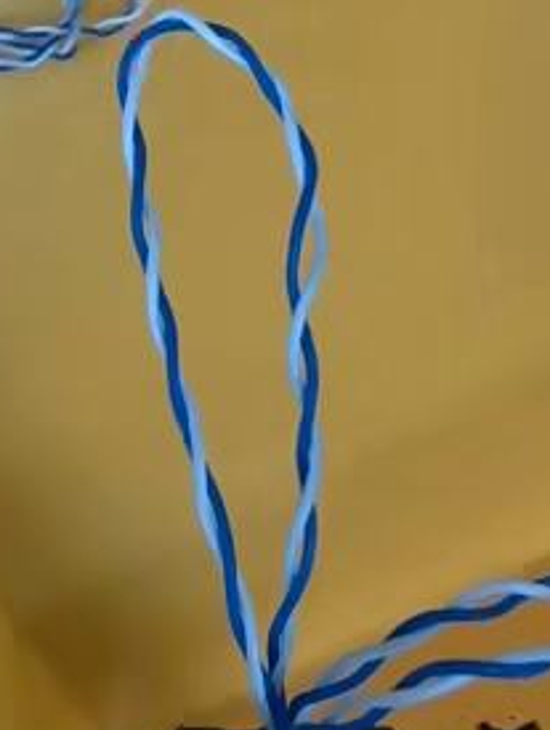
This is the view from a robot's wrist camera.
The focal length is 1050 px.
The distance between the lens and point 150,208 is 21.1 cm.
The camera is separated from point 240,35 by 19.3 cm.
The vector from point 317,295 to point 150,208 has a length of 4.0 cm.
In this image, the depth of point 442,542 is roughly 25.5 cm.
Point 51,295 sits 22.3 cm from the camera.
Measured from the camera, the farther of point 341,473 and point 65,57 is point 341,473.
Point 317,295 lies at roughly 22.1 cm from the camera.
